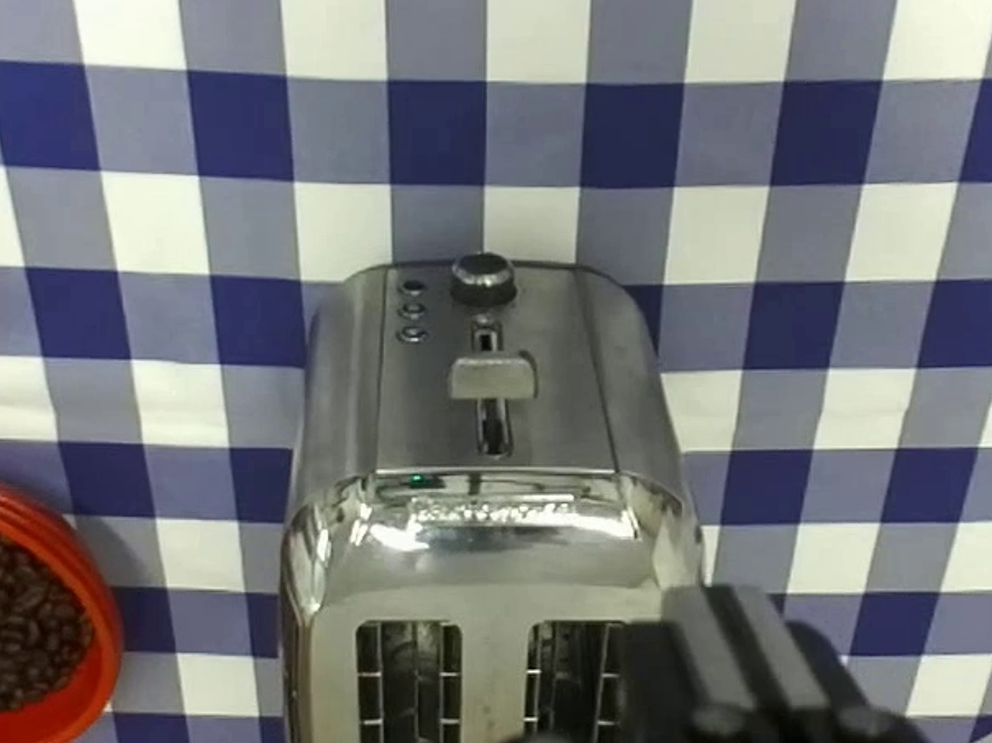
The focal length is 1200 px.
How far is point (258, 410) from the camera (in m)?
0.566
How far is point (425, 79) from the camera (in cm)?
48.6
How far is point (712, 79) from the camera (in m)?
0.485
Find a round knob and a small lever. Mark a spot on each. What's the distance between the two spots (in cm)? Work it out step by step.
Round knob: at (482, 278), depth ≈ 47.1 cm
Small lever: at (492, 376), depth ≈ 39.8 cm
Difference across the image ≈ 4.8 cm
Depth difference = 47.1 - 39.8 = 7.3 cm
Total distance = sqrt(difference across the image^2 + depth difference^2) = sqrt(4.8^2 + 7.3^2) = 8.7 cm
